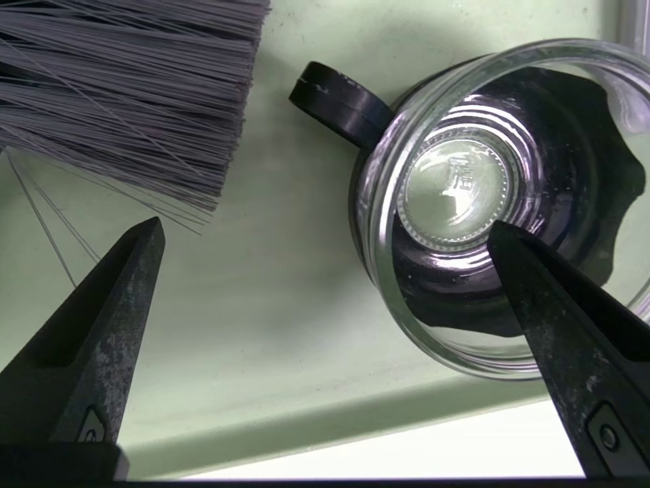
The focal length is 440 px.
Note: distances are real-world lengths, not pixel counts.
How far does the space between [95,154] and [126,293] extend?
0.038 metres

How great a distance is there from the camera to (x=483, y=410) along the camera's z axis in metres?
0.166

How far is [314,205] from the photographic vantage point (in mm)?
143

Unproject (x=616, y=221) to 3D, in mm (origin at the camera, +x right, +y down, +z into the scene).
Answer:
(79, -6, 124)

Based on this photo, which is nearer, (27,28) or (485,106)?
(27,28)

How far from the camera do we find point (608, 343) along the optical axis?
8.2 centimetres

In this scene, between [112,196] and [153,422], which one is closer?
[112,196]

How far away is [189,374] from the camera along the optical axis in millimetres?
155

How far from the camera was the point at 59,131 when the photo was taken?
0.099 m

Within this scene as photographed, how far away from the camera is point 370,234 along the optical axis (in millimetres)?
99

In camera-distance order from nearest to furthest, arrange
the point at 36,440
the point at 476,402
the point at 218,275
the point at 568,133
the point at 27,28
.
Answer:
the point at 36,440, the point at 27,28, the point at 568,133, the point at 218,275, the point at 476,402

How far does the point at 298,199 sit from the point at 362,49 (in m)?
0.049

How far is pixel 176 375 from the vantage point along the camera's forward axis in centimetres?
15.5

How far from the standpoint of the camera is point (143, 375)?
15.3 cm

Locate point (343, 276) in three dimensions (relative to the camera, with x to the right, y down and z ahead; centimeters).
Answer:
(0.6, 1.1, 15.1)

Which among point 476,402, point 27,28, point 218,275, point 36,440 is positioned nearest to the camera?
point 36,440

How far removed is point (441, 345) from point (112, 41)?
0.326 ft

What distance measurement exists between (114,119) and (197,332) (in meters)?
0.081

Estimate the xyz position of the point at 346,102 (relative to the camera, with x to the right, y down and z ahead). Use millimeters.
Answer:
(5, -31, 97)

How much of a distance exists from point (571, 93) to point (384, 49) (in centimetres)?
5.2

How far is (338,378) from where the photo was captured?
0.162 meters

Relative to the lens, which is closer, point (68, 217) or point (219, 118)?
point (219, 118)

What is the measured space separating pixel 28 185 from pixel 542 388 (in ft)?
0.638
